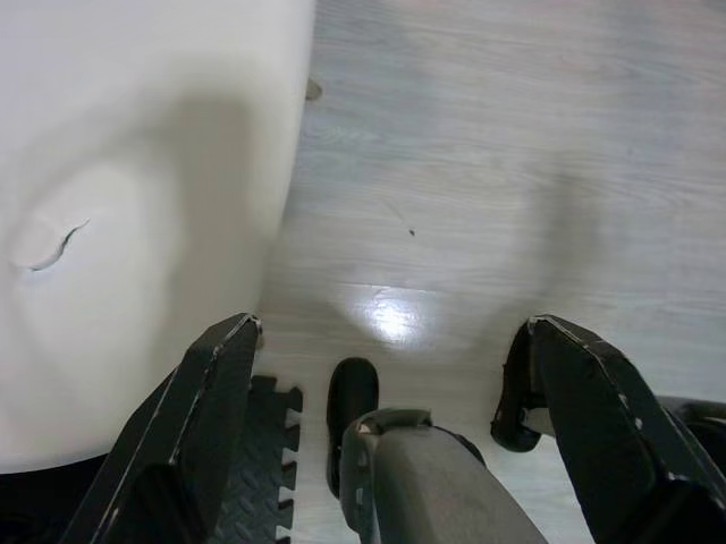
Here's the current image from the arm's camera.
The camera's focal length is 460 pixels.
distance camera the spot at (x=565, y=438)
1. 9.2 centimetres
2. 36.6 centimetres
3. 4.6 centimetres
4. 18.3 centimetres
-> 1
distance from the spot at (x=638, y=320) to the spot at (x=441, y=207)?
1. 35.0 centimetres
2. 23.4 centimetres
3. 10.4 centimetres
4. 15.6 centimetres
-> 1
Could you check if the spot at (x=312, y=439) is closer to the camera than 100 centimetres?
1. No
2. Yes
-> 2
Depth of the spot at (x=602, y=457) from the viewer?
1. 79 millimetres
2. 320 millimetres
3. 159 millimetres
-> 1
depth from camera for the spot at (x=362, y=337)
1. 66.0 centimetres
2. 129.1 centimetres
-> 1
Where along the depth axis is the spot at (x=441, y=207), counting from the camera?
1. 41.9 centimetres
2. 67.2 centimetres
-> 2
